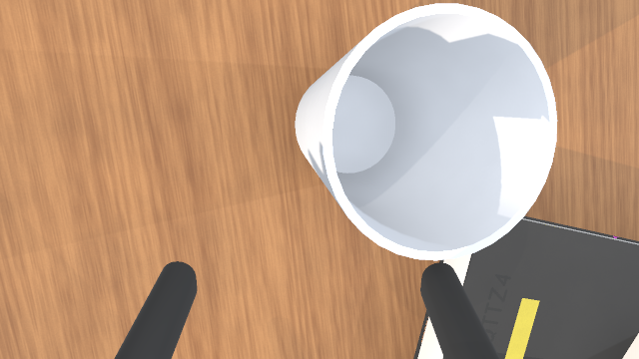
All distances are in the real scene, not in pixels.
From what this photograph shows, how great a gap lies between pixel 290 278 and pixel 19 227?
132 mm

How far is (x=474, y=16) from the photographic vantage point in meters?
0.149

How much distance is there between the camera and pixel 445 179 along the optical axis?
0.204m

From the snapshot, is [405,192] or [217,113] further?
[217,113]

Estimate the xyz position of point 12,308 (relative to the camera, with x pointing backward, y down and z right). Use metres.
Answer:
(-0.230, 0.061, -0.145)

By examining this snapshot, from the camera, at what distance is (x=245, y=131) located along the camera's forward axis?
0.799ft

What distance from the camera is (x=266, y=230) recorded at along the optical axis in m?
0.253

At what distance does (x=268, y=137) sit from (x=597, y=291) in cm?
20.3

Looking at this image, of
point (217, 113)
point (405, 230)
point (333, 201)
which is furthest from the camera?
point (333, 201)

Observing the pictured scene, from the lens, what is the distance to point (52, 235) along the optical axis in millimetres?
229

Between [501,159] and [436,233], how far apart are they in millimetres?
39

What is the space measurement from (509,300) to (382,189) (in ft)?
0.331

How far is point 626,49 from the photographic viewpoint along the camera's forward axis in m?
0.289

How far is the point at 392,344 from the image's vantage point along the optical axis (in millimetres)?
281

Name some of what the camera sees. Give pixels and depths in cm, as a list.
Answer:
- cup (433, 131): 22.4 cm

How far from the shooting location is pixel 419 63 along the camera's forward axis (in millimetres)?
203

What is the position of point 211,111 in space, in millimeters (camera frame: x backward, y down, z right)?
(-238, -33, -53)

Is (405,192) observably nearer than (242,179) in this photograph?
Yes
